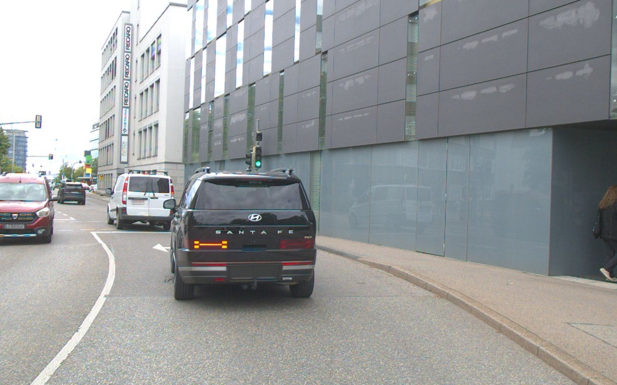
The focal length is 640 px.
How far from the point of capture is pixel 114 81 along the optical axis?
7826 centimetres

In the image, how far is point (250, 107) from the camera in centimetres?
2936

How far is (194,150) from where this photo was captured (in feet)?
129

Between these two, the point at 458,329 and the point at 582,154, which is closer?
the point at 458,329

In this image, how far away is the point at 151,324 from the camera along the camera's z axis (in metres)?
7.11

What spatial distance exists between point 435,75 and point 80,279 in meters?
9.72

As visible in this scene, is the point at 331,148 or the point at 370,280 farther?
the point at 331,148

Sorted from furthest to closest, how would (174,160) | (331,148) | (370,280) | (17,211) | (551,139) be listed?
(174,160), (331,148), (17,211), (551,139), (370,280)

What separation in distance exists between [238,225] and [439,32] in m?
9.93

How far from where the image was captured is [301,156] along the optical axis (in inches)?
932

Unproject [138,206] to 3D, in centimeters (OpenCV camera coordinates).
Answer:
(-569, 46, 2125)

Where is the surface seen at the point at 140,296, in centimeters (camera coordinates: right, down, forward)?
(-234, 137, 885)

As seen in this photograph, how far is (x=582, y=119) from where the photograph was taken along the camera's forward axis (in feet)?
38.1

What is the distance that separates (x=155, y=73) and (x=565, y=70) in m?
44.5

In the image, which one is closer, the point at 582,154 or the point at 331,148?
the point at 582,154

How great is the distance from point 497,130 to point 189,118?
28.9m

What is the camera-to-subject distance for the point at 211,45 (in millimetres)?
35823

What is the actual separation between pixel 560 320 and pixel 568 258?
19.3ft

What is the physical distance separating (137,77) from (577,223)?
5556 centimetres

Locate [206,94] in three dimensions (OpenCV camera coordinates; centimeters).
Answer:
(-586, -535, 3646)

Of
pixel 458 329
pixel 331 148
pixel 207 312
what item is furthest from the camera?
pixel 331 148

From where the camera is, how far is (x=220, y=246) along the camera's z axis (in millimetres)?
7540

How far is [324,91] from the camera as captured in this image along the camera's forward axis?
22.1 m
